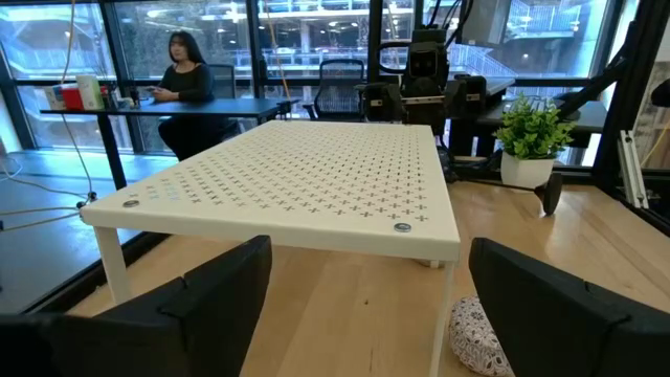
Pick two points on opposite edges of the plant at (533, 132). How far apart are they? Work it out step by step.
True size ~ 11.2 cm
Endpoints: (511, 110), (556, 154)
Apparent size = sqrt((556 - 511)**2 + (154 - 110)**2) = 63 px
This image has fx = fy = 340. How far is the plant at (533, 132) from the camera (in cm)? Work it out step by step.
Depth = focal length * true size / apparent size = 340 * 11.2 / 63 = 60.4 cm
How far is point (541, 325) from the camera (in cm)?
7.4
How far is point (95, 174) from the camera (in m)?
3.367
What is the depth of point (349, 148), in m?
0.364
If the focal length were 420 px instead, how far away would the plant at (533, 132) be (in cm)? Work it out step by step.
Depth = focal length * true size / apparent size = 420 * 11.2 / 63 = 74.7 cm
